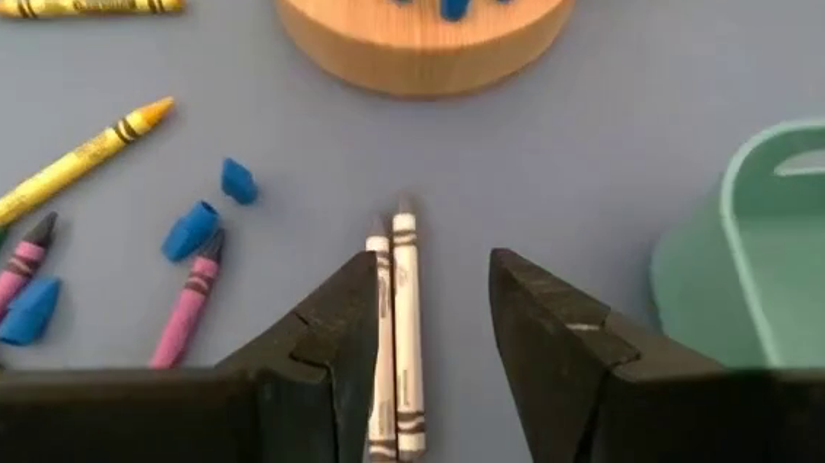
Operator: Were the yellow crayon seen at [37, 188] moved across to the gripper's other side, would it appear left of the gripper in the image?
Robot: no
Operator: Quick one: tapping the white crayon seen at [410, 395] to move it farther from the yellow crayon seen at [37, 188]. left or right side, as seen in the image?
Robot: left
